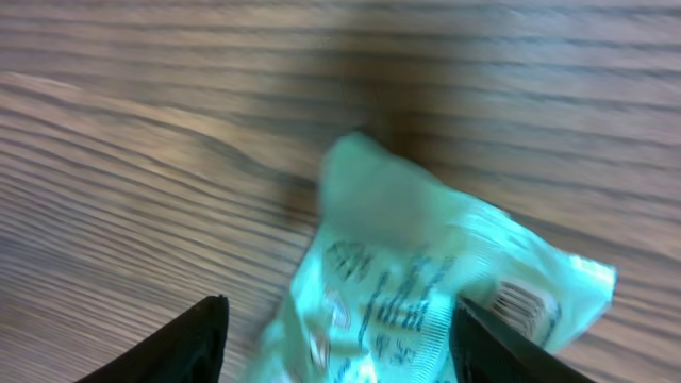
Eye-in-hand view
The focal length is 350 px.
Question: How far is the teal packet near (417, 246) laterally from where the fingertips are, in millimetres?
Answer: Right: 24 mm.

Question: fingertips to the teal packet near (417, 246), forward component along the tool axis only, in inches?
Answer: 0.6 in.

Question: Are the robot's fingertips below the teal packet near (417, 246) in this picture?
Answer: Yes.

